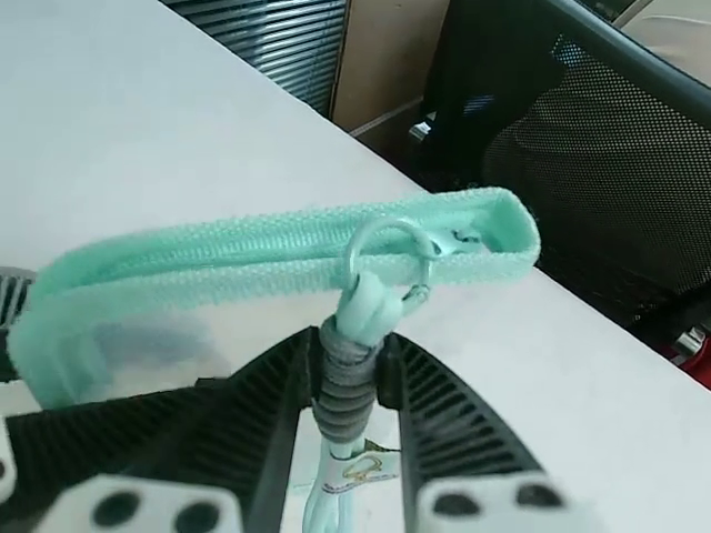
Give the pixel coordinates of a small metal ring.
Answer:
(389, 251)

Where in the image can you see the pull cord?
(353, 322)

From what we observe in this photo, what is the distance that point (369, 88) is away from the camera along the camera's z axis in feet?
4.054

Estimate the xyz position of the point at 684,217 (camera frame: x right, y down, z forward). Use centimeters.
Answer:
(35.0, -5.5, 55.2)

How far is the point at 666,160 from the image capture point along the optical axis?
0.512 m

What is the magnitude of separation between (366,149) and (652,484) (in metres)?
0.378

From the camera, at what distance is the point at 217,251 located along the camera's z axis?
11.8cm

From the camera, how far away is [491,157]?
2.340 ft

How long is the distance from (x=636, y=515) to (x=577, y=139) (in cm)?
39.1

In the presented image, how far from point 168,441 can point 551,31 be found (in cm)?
50.0

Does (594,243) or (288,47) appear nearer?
(594,243)

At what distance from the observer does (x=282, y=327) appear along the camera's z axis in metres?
0.349

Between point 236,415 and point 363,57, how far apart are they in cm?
116.8

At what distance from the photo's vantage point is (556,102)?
55.4 cm

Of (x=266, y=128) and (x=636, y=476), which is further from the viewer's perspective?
(x=266, y=128)

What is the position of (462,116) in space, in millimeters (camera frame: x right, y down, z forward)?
(133, -209, 695)

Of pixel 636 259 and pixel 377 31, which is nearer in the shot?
pixel 636 259

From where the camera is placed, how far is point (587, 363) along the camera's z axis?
1.357 feet

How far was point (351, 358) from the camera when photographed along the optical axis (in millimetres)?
126
